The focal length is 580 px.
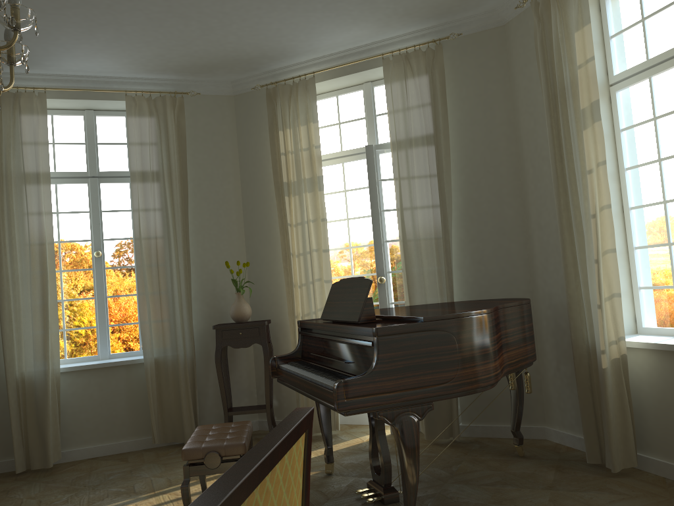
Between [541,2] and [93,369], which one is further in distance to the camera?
[93,369]

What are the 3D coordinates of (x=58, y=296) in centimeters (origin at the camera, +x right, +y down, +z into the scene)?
(-274, 42, 574)

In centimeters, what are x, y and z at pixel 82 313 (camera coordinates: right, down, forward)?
(-253, 60, 580)

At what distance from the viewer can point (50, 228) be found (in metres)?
5.32

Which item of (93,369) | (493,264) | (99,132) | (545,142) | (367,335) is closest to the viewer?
(367,335)

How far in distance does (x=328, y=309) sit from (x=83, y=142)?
138 inches

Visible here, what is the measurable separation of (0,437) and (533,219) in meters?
5.01

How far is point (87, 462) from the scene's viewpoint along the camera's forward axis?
5283 millimetres

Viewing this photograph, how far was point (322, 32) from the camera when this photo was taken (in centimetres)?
509

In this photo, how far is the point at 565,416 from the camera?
458 centimetres

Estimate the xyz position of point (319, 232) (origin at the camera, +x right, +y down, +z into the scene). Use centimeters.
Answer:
(-17, -20, 557)

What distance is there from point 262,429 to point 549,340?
297cm

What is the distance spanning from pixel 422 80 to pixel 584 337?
8.32 feet

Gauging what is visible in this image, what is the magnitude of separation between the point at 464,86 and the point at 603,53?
116cm

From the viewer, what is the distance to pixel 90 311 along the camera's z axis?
582 cm

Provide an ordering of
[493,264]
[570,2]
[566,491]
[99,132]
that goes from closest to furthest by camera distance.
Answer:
[566,491]
[570,2]
[493,264]
[99,132]

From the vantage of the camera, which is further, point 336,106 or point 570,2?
point 336,106

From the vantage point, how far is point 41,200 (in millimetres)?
5248

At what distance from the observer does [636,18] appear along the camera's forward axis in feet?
13.5

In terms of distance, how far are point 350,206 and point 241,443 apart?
3.13m

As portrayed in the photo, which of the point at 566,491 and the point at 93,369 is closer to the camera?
the point at 566,491

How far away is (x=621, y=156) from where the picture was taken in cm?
429

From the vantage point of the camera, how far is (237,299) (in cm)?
567
